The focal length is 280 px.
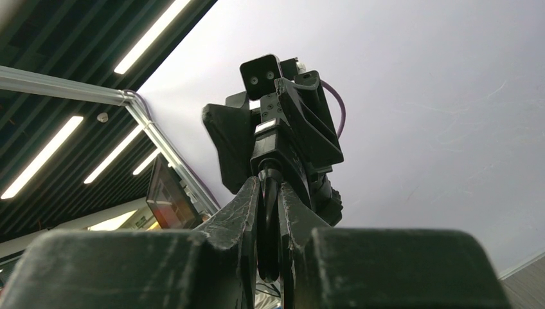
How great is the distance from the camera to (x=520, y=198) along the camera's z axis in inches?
24.19

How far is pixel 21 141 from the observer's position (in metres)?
2.310

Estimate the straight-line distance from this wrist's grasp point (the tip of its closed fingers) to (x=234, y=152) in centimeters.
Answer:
4.4

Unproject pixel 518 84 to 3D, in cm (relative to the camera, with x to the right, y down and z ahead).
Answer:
(53.5, -15.5, 60.0)

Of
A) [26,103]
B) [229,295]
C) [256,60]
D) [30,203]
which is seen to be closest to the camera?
[229,295]

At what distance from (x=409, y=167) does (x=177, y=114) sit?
2.051 feet

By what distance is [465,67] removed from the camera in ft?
2.032

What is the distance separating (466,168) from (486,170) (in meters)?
0.041

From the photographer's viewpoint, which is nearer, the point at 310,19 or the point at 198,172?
the point at 310,19

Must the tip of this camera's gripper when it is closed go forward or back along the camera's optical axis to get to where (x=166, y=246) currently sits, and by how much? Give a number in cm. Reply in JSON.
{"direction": "back", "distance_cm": 11.6}

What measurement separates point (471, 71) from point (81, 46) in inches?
89.03

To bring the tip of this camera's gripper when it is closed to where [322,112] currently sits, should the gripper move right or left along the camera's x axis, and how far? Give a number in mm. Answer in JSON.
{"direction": "right", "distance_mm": 44}

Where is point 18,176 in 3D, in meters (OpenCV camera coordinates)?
(-2.262, 0.184, 2.430)

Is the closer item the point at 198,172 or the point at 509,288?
the point at 509,288

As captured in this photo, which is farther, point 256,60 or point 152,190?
point 152,190

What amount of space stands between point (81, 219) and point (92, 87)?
3.909m

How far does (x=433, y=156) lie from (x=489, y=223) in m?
0.196

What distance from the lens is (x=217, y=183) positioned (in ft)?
2.524

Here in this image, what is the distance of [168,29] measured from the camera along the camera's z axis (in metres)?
2.395

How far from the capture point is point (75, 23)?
1760 millimetres

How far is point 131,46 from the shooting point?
2156 mm

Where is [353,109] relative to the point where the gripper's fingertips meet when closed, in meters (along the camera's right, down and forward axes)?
(0.198, -0.130, 0.530)

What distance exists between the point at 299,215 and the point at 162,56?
2776 millimetres

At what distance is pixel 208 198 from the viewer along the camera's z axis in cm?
76.1

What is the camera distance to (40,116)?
223.7 centimetres

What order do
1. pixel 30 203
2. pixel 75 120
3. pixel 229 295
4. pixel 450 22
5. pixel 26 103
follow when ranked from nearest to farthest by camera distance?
1. pixel 229 295
2. pixel 450 22
3. pixel 26 103
4. pixel 75 120
5. pixel 30 203

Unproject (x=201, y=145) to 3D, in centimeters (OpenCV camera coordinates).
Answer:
(-20.2, -2.8, 77.2)
